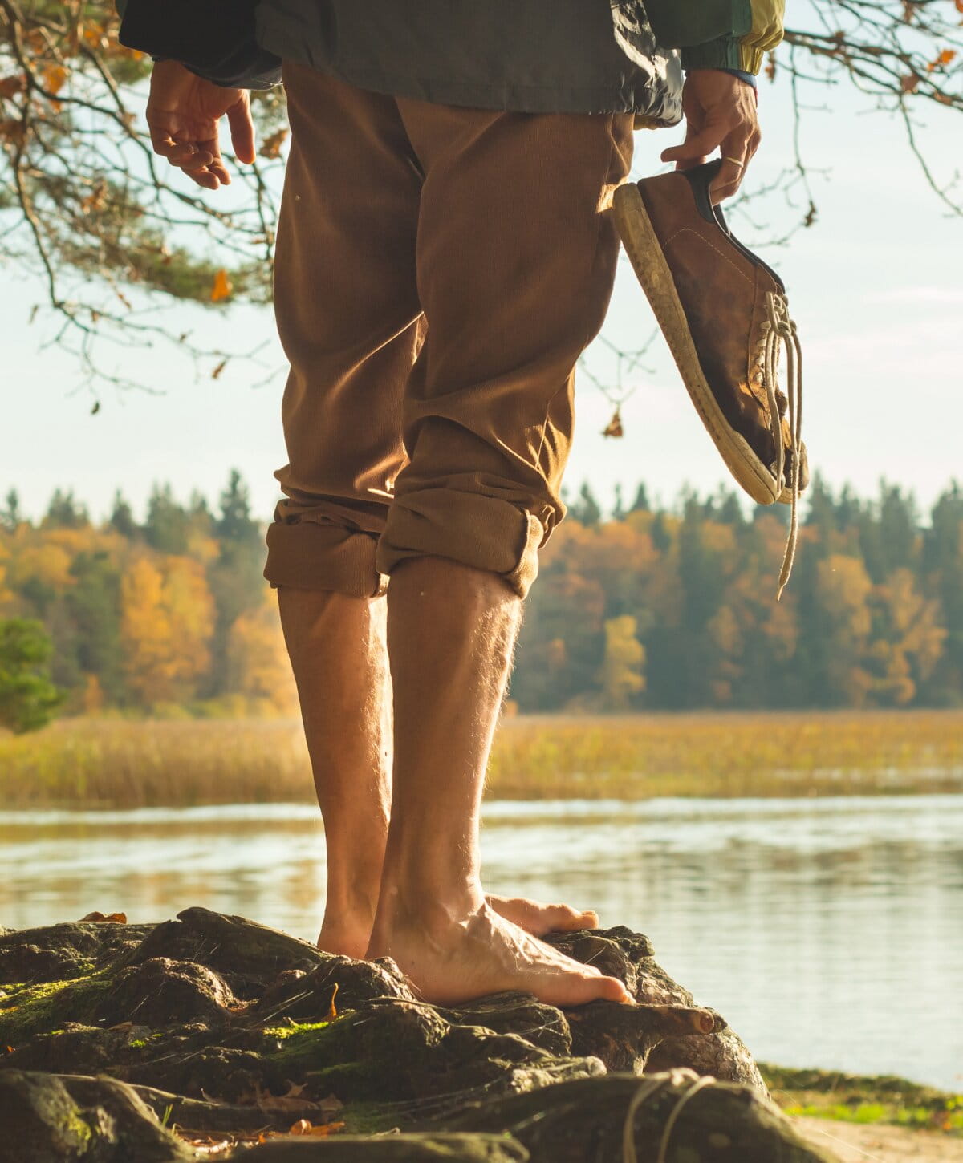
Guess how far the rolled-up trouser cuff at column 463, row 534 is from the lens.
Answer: around 1.96 metres
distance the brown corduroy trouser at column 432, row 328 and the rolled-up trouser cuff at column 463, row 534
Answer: around 0.22 metres
